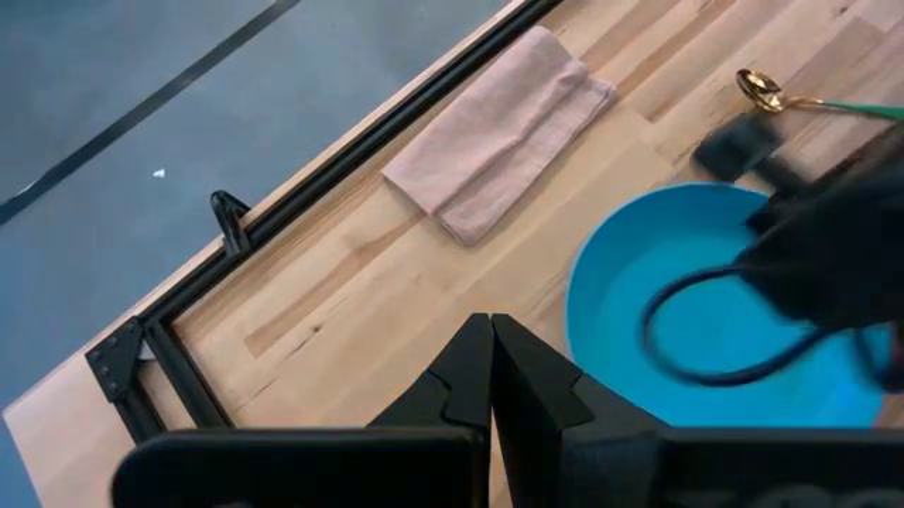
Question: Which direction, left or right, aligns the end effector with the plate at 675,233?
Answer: right

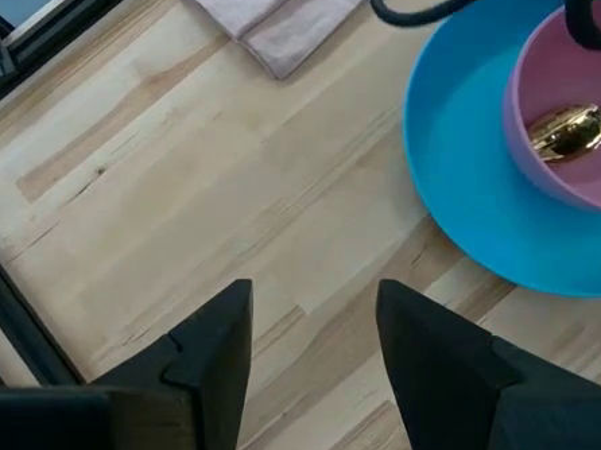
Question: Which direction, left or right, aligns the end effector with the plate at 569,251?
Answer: right

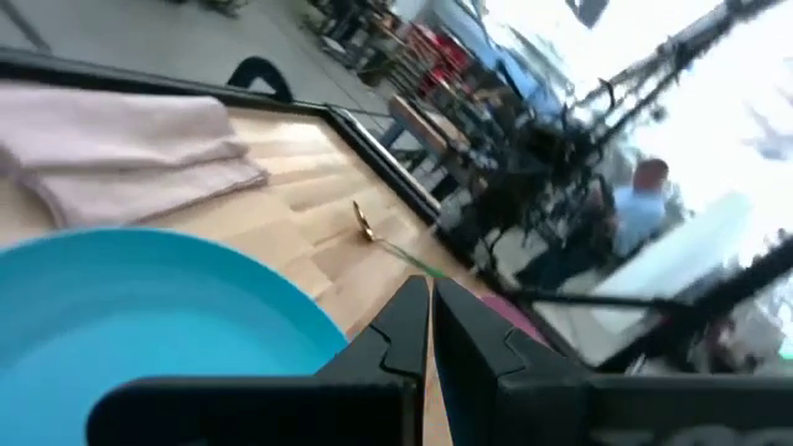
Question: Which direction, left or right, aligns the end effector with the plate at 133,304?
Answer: left

